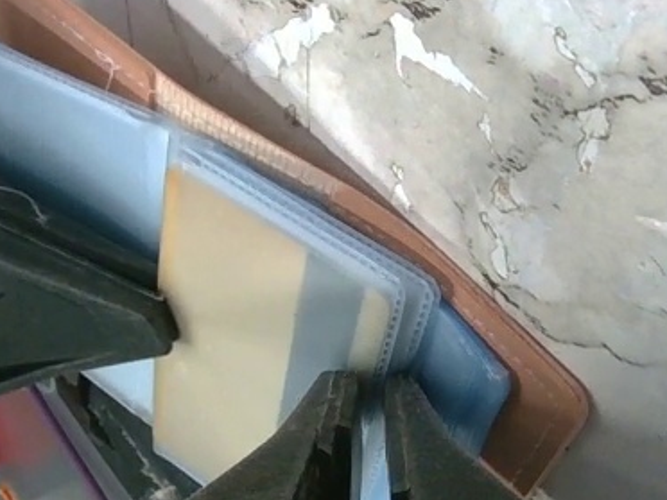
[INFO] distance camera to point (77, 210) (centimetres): 17.9
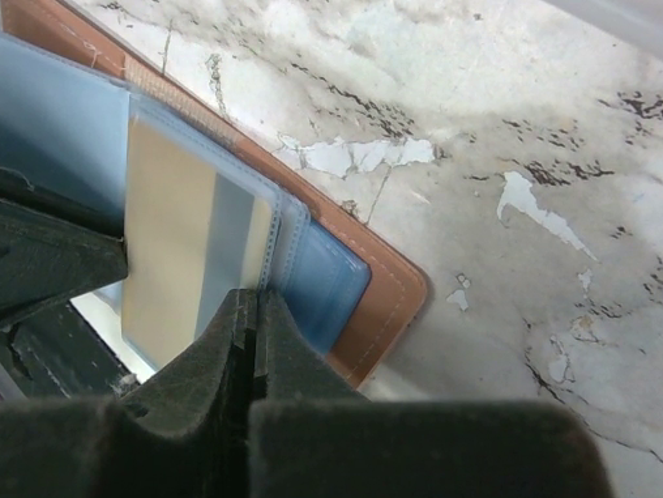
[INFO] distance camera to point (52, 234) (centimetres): 15.7
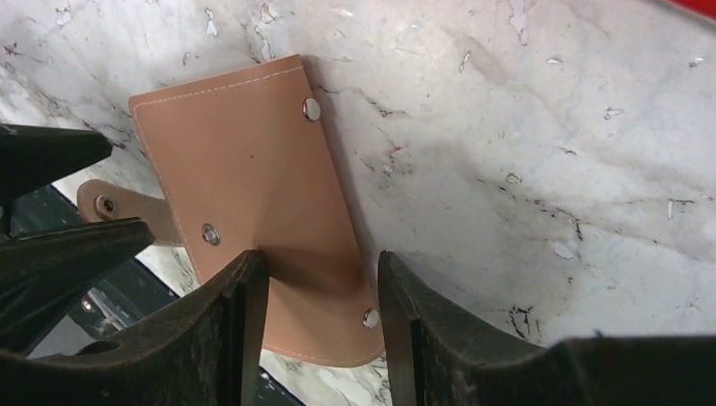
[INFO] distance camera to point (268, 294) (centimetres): 15.9
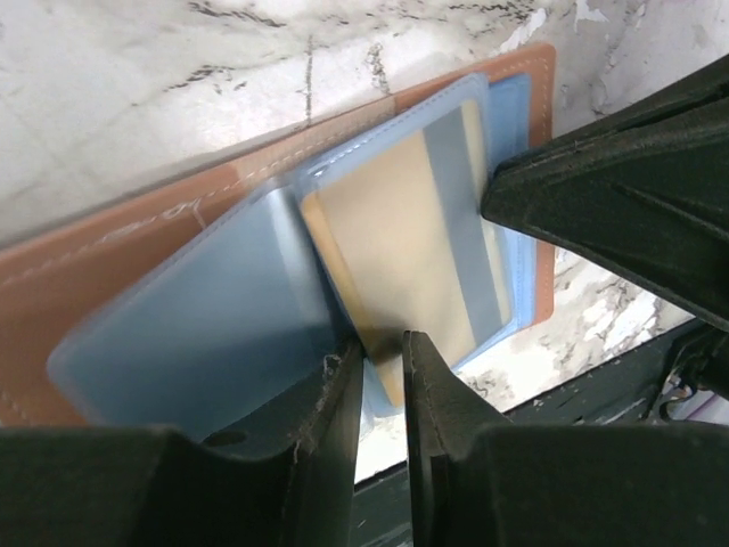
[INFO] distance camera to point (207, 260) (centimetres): 10.8
